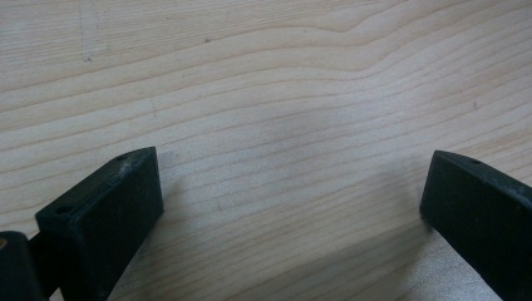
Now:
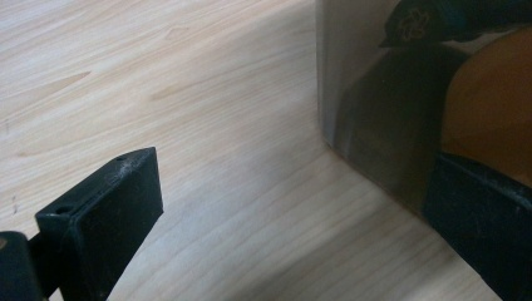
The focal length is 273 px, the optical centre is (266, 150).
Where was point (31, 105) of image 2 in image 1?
out of view
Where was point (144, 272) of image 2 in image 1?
[399, 21]
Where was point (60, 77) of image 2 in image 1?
out of view
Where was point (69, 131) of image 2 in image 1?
out of view
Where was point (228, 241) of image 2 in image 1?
[482, 13]
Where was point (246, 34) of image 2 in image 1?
out of view
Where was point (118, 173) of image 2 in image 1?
on the gripper
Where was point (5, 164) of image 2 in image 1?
out of view
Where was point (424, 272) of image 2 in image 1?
out of view
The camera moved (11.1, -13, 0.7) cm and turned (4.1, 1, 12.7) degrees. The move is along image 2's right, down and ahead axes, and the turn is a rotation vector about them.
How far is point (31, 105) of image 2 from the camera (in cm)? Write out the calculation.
Match in image 1: out of view, so can't triangulate
Depth by eye ≈ 19.7 cm
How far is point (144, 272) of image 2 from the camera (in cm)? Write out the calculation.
Match in image 1: (399, 21)
Lens distortion: small
Corrected for the turn = (399, 21) rotated by (-4.1, -1, -12.7) degrees = (361, 21)
Disparity in y = 21 - 272 = -251 px
Pixels from centre = 21 - 150 = -129 px
Depth = (focal length * move down - pixels from centre * move ahead) / disparity = (273 * (-13) - (-129) * 0.7) / (-251) = (-3549 - (-90.3)) / (-251) = -3458.7 / (-251) = 13.8 cm
